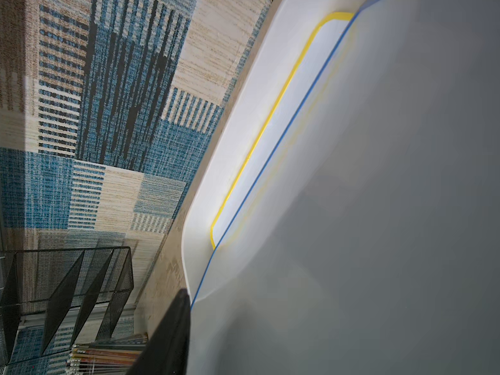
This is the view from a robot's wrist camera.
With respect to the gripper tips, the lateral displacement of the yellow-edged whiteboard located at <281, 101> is 68 mm right.
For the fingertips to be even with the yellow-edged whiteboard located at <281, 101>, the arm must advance 211 mm.
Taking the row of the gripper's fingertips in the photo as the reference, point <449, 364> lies below it.
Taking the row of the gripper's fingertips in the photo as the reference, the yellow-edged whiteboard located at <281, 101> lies above it.
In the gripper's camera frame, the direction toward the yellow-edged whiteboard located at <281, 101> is up.
